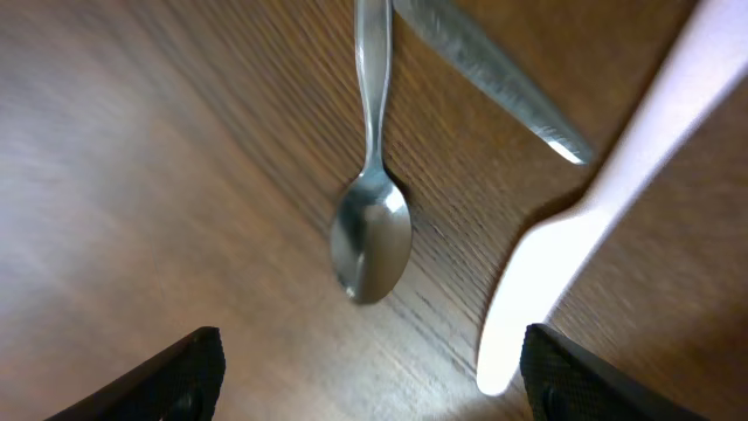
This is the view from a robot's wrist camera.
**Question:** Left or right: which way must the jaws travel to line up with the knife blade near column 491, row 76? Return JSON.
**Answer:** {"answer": "right"}

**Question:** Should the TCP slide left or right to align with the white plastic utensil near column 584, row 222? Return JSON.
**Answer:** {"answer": "right"}

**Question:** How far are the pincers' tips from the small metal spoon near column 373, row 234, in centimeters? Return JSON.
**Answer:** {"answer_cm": 4}

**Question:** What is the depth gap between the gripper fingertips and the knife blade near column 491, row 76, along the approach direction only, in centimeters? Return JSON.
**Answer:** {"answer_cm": 5}

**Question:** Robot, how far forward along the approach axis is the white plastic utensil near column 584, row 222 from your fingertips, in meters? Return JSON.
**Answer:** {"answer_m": 0.04}

